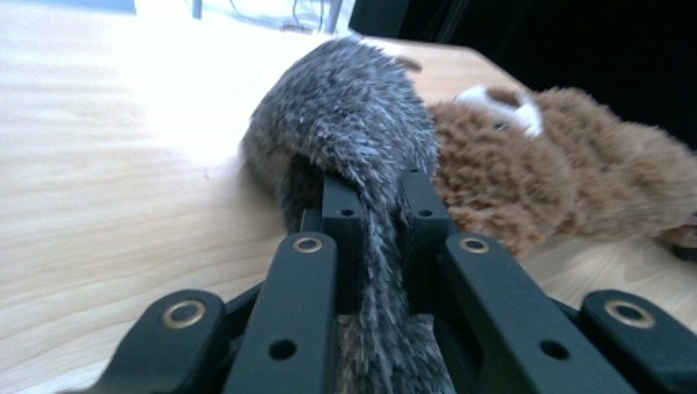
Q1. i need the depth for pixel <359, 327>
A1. roughly 3.4 inches

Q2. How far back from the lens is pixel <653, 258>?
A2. roughly 14.7 inches

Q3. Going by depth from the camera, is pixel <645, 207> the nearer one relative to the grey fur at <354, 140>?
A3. no

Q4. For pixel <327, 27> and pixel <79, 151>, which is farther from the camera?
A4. pixel <327, 27>

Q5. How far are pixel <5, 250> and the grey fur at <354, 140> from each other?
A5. roughly 8.2 inches

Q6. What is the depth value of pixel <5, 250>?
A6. roughly 7.4 inches

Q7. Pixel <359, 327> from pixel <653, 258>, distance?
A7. roughly 17.0 inches

